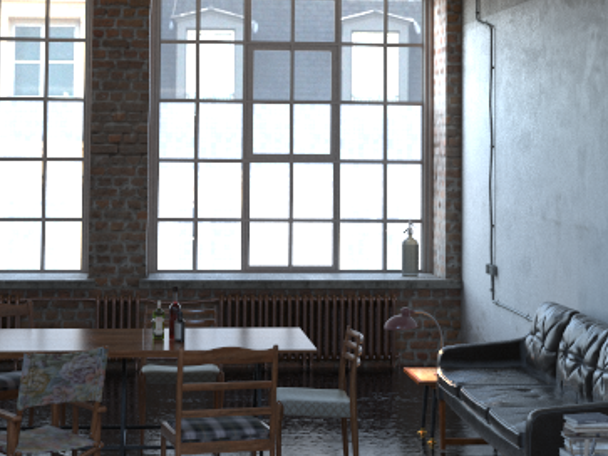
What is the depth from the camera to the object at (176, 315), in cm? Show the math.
Edges: (177, 288), (176, 342)
Actual size parallel to the image plane ≈ 33.7 cm
Size in the image = √((177 - 176)² + (342 - 288)²) = 54 px
Focal length ≈ 1490 px
Depth = focal length · actual size / size in the image = 1490 · 33.7 / 54 = 929.9 cm
